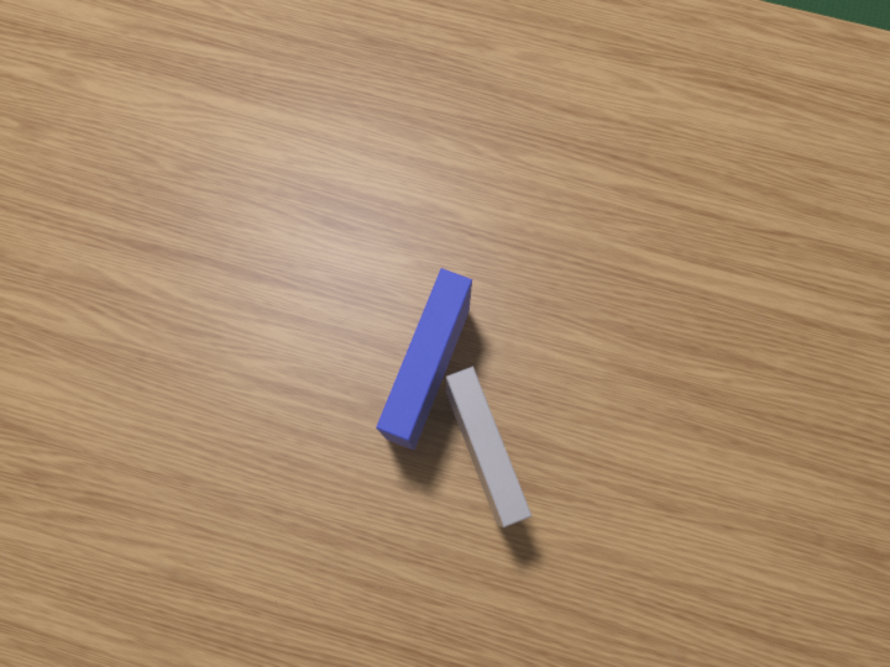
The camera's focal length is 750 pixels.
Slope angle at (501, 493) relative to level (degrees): 0
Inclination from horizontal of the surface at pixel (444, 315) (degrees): 0
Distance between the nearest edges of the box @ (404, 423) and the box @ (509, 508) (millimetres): 6
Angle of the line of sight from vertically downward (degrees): 13
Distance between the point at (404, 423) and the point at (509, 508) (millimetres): 78
